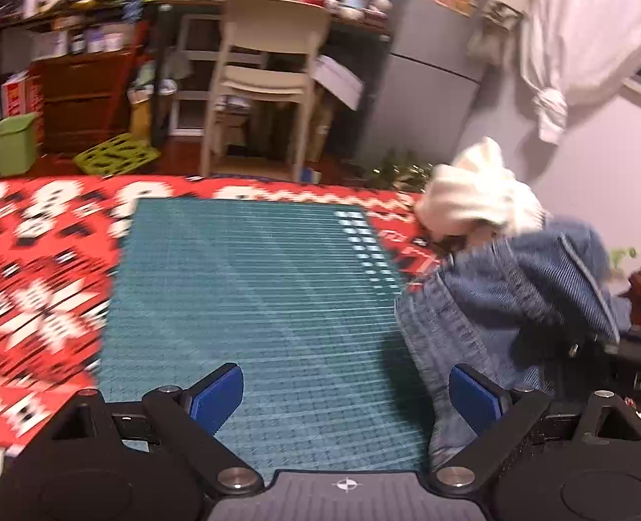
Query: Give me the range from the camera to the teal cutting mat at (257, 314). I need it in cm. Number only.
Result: 32.1
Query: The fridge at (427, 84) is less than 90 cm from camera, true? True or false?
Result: False
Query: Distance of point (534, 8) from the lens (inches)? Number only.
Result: 43.7
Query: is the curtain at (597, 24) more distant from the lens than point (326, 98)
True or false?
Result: False
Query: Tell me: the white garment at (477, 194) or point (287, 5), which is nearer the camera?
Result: white garment at (477, 194)
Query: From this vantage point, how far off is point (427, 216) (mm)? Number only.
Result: 467
